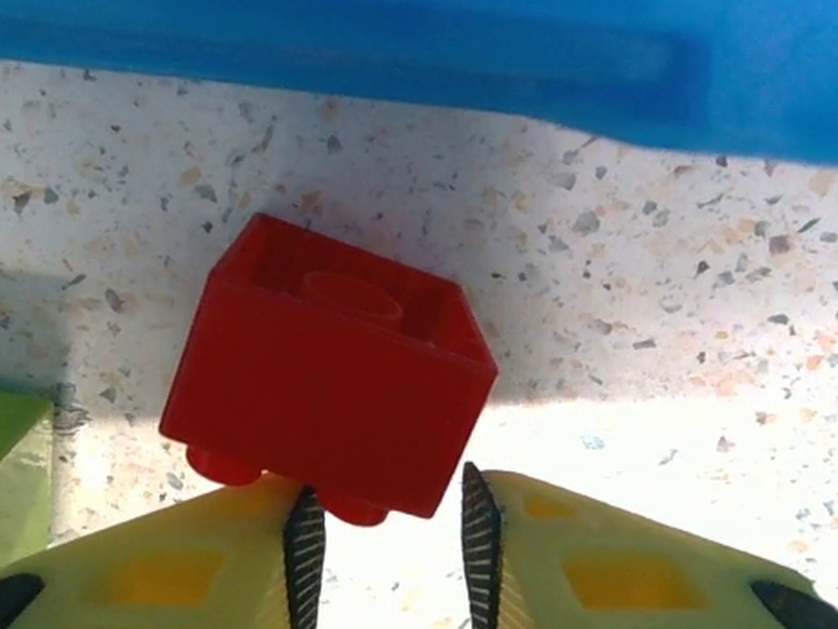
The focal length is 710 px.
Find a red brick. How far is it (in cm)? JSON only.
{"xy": [331, 383], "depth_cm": 7.5}
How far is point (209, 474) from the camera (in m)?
0.079
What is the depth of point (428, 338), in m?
0.094
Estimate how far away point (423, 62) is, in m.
0.045
